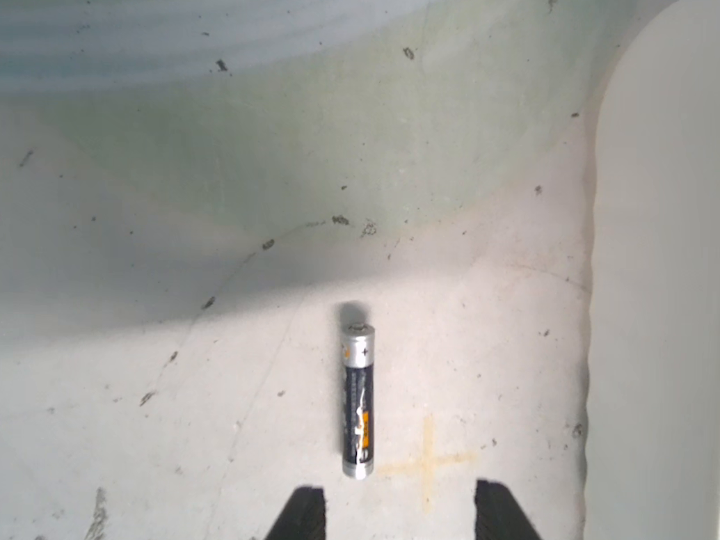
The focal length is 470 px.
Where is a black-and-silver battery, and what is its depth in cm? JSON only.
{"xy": [355, 340], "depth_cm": 13.2}
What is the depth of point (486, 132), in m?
0.14
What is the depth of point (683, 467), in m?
0.10
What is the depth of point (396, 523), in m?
0.15
